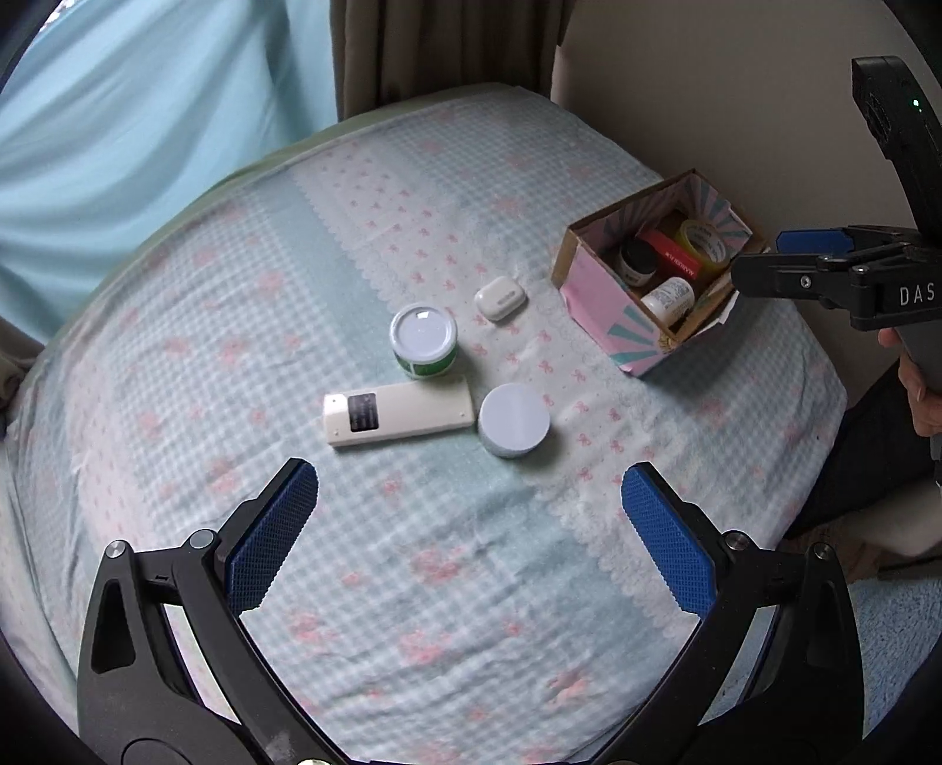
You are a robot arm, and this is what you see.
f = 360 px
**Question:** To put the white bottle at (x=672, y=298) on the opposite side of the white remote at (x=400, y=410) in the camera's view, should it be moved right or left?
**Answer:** left

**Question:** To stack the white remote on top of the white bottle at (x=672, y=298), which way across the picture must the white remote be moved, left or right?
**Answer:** right

